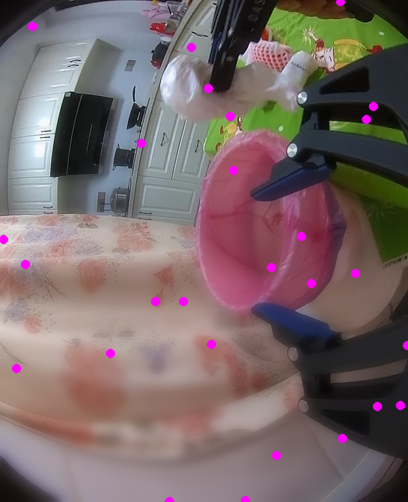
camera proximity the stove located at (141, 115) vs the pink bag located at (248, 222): pink bag
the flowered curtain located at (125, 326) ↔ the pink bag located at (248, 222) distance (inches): 12.2
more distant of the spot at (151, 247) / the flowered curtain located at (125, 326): spot at (151, 247)
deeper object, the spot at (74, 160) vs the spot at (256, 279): spot at (74, 160)
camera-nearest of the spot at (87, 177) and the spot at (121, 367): spot at (121, 367)
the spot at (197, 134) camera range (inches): 61.1
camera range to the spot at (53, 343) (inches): 7.3
